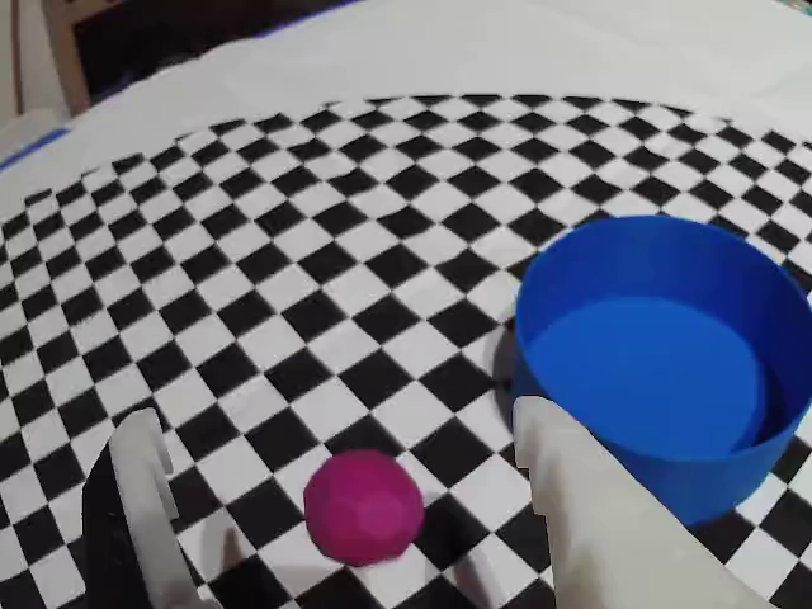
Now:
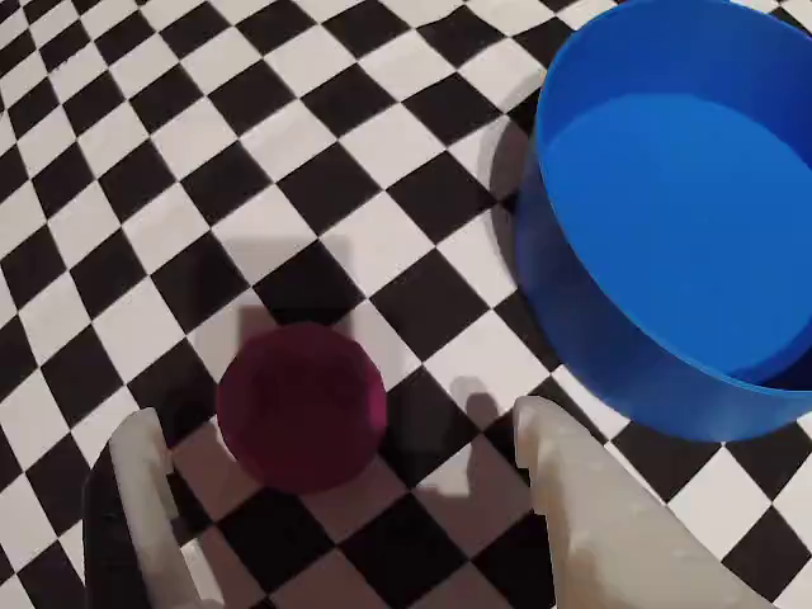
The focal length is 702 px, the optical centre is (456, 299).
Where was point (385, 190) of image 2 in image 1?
[417, 380]
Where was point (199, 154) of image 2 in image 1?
[276, 354]
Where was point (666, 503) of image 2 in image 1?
hidden
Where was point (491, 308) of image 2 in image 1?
[496, 453]
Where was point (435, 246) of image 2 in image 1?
[455, 415]
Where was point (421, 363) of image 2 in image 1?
[447, 489]
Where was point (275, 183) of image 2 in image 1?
[336, 375]
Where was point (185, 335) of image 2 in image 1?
[271, 475]
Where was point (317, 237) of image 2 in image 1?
[369, 411]
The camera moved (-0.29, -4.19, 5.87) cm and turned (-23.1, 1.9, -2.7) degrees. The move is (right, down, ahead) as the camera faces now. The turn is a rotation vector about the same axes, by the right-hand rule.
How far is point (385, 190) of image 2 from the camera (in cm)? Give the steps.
Same point in image 1: (417, 380)
Lens distortion: small
Without the rotation = (417, 380) rotated by (23.1, -1.9, 2.7) degrees = (394, 88)
Parallax in y = 88 - 190 = -102 px
Pixels from centre = 88 - 299 = -211 px
Depth = (focal length * move down - pixels from centre * move ahead) / parallax = (702 * (-4.19) - (-211) * 5.87) / (-102) = (-2941.38 - (-1238.57)) / (-102) = -1702.81 / (-102) = 16.7 cm
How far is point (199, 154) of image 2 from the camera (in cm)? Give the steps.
Same point in image 1: (276, 354)
Lens distortion: too large to triangulate
Depth: about 17.5 cm
